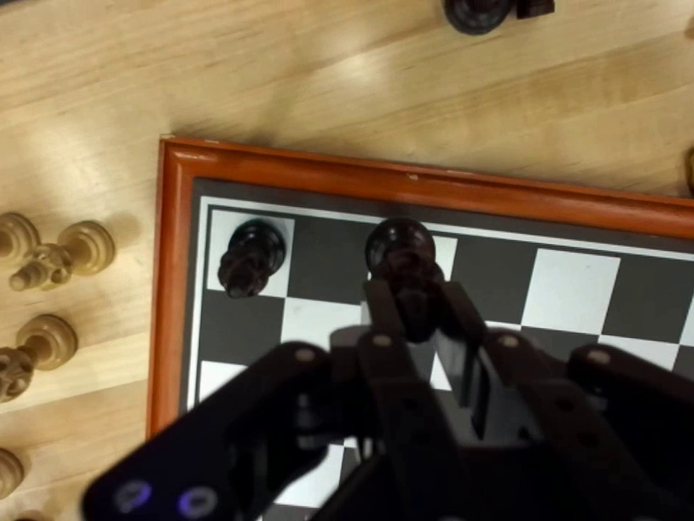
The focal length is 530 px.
Of the pair the black bishop seen at (405, 261) and the spot at pixel (440, 148), the one farther out is the spot at pixel (440, 148).
The black bishop seen at (405, 261) and the spot at pixel (142, 469) sit about 0.117 m from each other.
The chessboard seen at (305, 172) has a depth from the camera of 0.253 m.
From where the picture was taken, the spot at pixel (238, 358) is about 0.273 m away.
The camera depth at the spot at pixel (2, 286) is 0.281 m.
Measured in 3D, the distance from the spot at pixel (35, 175) to the chessboard seen at (305, 172) is 0.143 m.
The distance separating the spot at pixel (281, 336) and the spot at pixel (2, 286) is roughly 0.157 m.
